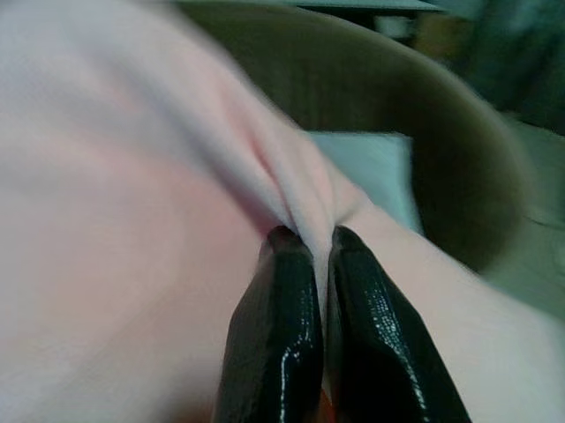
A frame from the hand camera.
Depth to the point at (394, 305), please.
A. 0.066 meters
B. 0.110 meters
A.

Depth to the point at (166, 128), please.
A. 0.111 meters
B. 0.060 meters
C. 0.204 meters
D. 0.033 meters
A.

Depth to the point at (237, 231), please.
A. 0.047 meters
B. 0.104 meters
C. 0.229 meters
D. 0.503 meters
B.

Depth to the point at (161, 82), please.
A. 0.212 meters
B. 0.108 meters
B.

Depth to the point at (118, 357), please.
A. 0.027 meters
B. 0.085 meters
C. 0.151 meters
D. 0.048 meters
B.

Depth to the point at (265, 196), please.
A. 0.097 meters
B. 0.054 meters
A.

